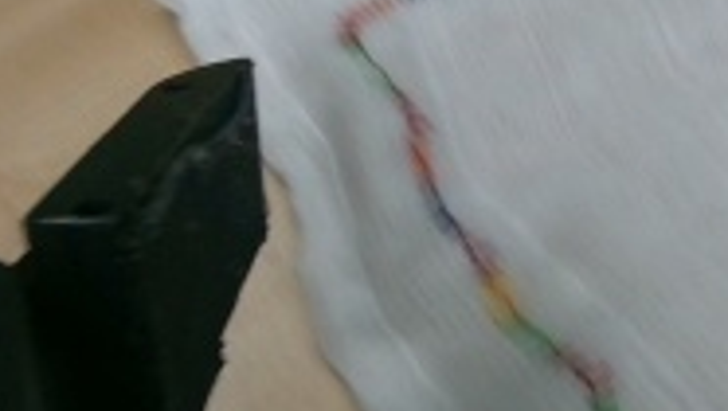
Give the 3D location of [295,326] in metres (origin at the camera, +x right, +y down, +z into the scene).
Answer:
(-0.012, 0.021, 0.158)

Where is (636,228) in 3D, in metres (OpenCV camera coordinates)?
(0.051, 0.004, 0.156)

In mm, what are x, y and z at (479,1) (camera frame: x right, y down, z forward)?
(25, -44, 180)

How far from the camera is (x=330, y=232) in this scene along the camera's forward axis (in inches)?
6.45

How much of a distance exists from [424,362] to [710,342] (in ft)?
0.166

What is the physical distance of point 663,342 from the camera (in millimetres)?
147

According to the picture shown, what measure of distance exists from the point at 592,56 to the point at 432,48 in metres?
0.034

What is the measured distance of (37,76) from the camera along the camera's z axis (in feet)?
0.612

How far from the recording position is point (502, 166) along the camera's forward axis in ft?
0.539

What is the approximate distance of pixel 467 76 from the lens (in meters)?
0.173

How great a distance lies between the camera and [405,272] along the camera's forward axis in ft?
0.521

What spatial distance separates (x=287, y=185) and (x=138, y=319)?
0.094 m

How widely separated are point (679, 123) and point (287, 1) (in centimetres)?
8.7

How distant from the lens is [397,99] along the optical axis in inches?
6.82

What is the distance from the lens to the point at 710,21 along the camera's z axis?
171 millimetres

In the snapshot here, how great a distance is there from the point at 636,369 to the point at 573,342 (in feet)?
0.038

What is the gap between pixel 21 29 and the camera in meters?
0.192
